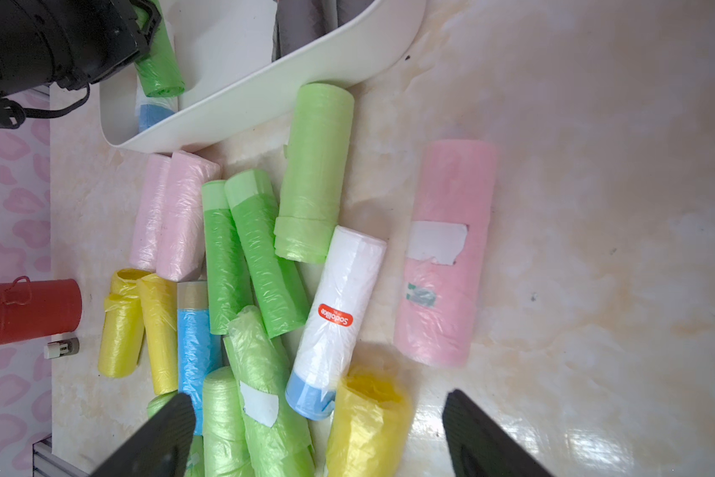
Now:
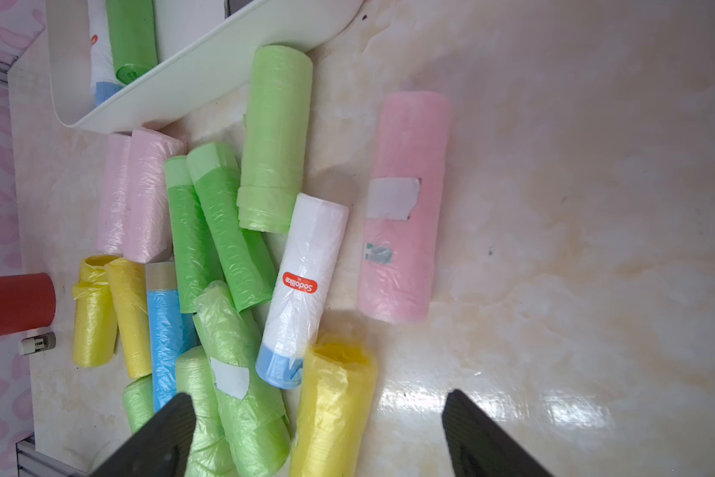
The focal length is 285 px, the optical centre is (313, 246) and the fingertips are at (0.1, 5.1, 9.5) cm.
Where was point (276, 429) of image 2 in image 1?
[302, 459]
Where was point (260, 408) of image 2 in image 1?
[288, 437]
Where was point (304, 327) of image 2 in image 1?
[337, 360]
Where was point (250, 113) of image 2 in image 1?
[291, 146]
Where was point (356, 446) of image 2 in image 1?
out of view
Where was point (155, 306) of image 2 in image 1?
[185, 325]
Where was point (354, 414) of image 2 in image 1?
[388, 453]
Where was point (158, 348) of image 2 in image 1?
[186, 367]
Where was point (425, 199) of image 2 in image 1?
[471, 245]
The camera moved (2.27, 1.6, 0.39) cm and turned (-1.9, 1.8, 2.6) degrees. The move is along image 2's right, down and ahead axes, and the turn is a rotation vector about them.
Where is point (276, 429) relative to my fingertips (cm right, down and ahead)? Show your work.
Same point in image 1: (302, 459)
Lens distortion: small
Without the rotation = (302, 459) rotated by (1.9, -1.8, -2.6) degrees = (303, 445)
Parallax in x = 303 - 276 = 27 px
Pixels from centre = 303 - 313 = -10 px
Depth = (focal length * move right - pixels from centre * move ahead) / parallax = (285 * 2.27 - (-10) * 0.39) / 27 = (646.95 - (-3.9)) / 27 = 650.85 / 27 = 24.1 cm
Right of the camera ~ -3.1 cm
Down from the camera ~ 14.4 cm
Offset = (right, down, depth) - fingertips = (-3.1, 14.4, 24.1) - (0.1, 5.1, 9.5) = (-3.2, 9.3, 14.6) cm
Would the fingertips close on that exact spot? no
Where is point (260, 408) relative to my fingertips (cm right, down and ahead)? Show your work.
Same point in image 1: (288, 437)
Lens distortion: small
Without the rotation = (288, 437) rotated by (1.9, -1.8, -2.6) degrees = (288, 425)
Parallax in x = 288 - 260 = 28 px
Pixels from centre = 288 - 313 = -25 px
Depth = (focal length * move right - pixels from centre * move ahead) / parallax = (285 * 2.27 - (-25) * 0.39) / 28 = (646.95 - (-9.75)) / 28 = 656.7 / 28 = 23.5 cm
Right of the camera ~ -4.4 cm
Down from the camera ~ 12.5 cm
Offset = (right, down, depth) - fingertips = (-4.4, 12.5, 23.5) - (0.1, 5.1, 9.5) = (-4.5, 7.4, 14.0) cm
Would the fingertips close on that exact spot? no
